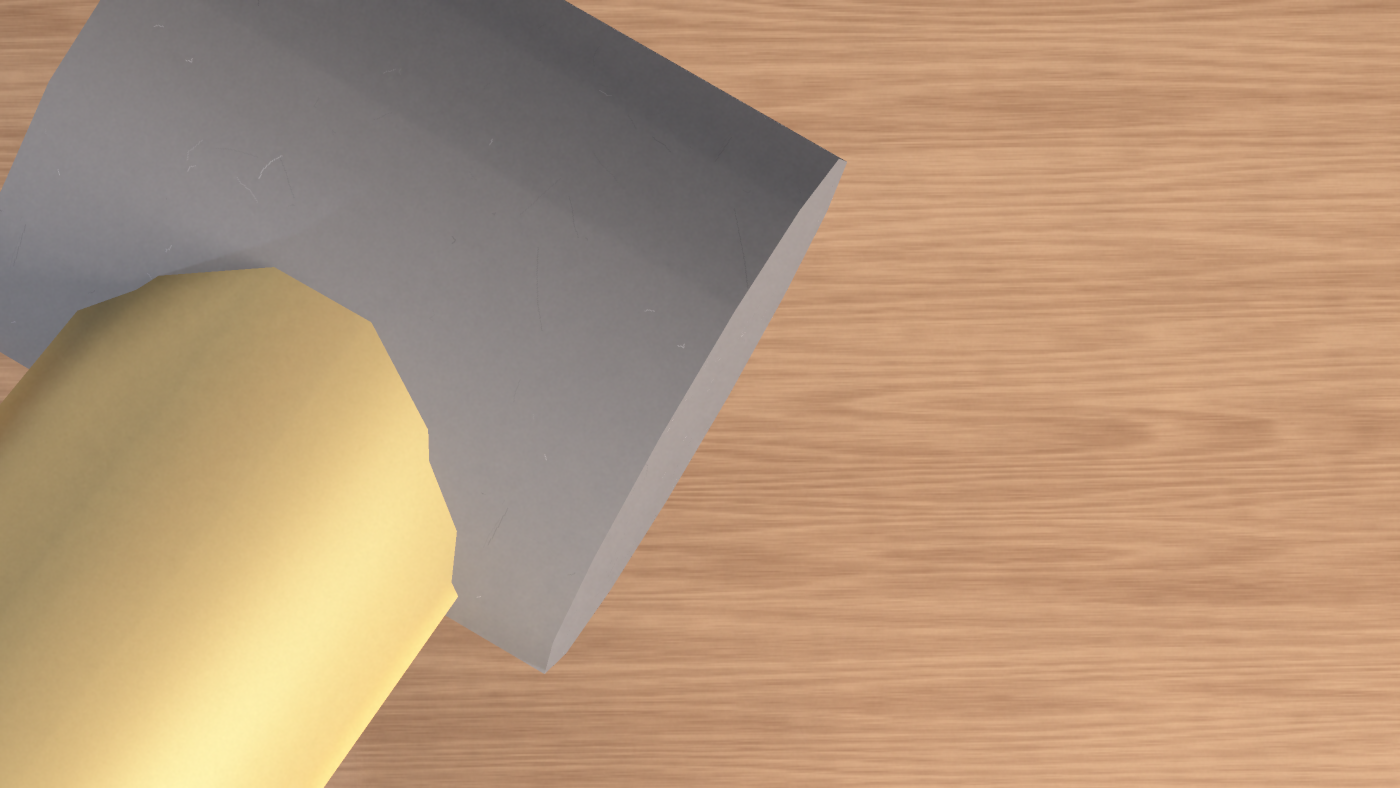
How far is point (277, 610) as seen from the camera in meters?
0.353

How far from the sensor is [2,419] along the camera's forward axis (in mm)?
367

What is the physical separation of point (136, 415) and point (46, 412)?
0.013 meters

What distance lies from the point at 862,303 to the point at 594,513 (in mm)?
1382

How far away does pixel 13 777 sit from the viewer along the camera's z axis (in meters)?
0.334

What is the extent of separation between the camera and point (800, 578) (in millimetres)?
1715

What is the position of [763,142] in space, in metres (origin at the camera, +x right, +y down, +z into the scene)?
(0.009, -0.035, 0.383)

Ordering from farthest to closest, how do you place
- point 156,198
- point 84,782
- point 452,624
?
point 452,624
point 156,198
point 84,782

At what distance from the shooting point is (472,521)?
0.372 metres

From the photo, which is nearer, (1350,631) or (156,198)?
(156,198)

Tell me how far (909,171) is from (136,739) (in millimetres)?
1437

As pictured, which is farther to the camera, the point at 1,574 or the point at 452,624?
the point at 452,624

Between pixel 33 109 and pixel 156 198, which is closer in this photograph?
pixel 156 198

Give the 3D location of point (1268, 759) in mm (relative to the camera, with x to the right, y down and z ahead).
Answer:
(347, 223, 1701)

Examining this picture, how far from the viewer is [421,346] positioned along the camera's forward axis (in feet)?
1.195

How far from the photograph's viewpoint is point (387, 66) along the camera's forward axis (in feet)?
1.211

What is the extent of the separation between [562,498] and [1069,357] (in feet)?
4.572

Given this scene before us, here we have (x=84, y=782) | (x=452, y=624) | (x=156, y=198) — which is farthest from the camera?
(x=452, y=624)

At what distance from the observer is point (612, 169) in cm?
36.9

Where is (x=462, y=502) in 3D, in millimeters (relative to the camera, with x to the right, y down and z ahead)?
(-32, 14, 370)

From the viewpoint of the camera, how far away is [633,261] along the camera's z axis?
0.363m

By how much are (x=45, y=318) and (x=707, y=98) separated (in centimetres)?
9.6

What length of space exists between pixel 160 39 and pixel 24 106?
143.9cm
